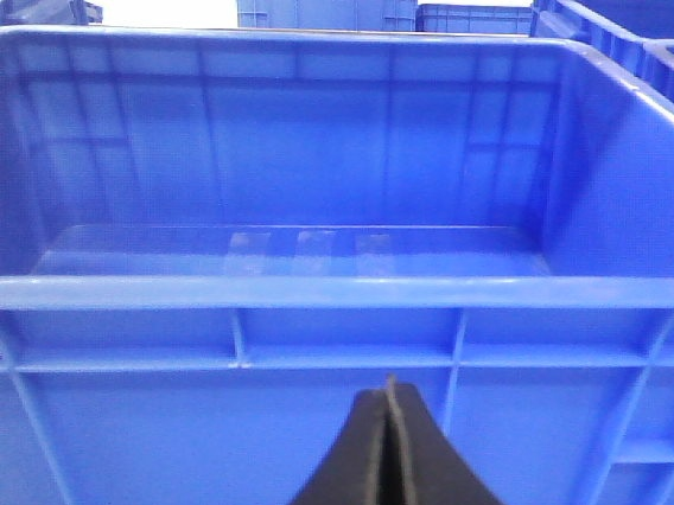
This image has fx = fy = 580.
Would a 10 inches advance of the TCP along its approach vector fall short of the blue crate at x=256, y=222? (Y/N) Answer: Y
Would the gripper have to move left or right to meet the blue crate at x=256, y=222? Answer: left
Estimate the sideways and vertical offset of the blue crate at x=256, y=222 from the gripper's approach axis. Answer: left by 4.0 inches, down by 2.4 inches
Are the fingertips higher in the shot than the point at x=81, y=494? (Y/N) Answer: Y
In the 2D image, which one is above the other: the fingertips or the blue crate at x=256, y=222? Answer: the blue crate at x=256, y=222
